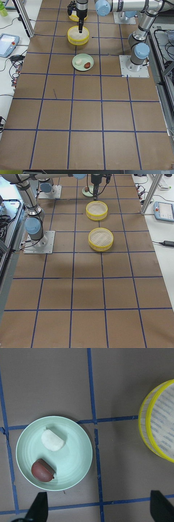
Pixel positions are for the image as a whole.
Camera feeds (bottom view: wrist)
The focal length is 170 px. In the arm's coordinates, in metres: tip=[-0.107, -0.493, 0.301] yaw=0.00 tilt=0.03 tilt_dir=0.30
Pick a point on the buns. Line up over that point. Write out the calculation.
Buns: pixel (42, 470)
Spot straight below the gripper: (86, 446)
Gap right in the picture ~ -0.114 m
Gap up in the picture ~ -0.059 m
Picture right, in the arm's axes = (cos(yaw), sin(yaw)) = (cos(0.00), sin(0.00)) = (1.000, 0.000)
Picture up, in the arm's axes = (-sin(yaw), cos(yaw)) = (0.000, 1.000)
Move = gap right * picture right + gap up * picture up = -0.114 * (1.000, 0.000) + (-0.059) * (0.000, 1.000) = (-0.114, -0.059) m
Goal = tip + move = (-0.107, -0.493) + (-0.114, -0.059) = (-0.221, -0.552) m
Length of the move = sqrt((-0.114)**2 + (-0.059)**2) = 0.128 m
Lined up already (within 0.02 m)? 0.128 >= 0.02, so no
